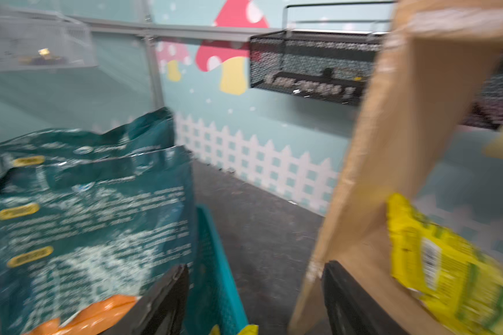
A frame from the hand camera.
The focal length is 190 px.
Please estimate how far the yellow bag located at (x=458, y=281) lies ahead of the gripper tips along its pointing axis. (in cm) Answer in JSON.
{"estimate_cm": 4.0}
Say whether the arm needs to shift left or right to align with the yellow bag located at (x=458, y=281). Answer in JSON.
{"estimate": "right"}
